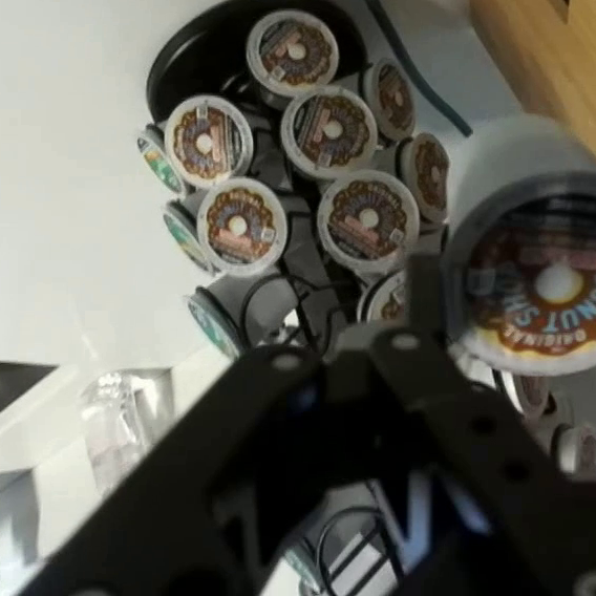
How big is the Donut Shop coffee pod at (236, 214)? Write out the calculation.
Real size ≈ 5.1 cm
Edges: (219, 184), (268, 270)
Size in pixels = √((268 - 219)² + (270 - 184)²) = 99 px
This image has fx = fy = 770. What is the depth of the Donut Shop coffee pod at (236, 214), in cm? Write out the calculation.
Distance from the camera = focal length × real size / size in pixels = 770 × 5.1 / 99 = 39.7 cm
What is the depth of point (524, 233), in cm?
16.0
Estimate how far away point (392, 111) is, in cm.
44.7
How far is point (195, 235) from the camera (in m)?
0.417
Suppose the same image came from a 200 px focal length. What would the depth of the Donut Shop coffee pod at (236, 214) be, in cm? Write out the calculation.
Distance from the camera = focal length × real size / size in pixels = 200 × 5.1 / 99 = 10.3 cm
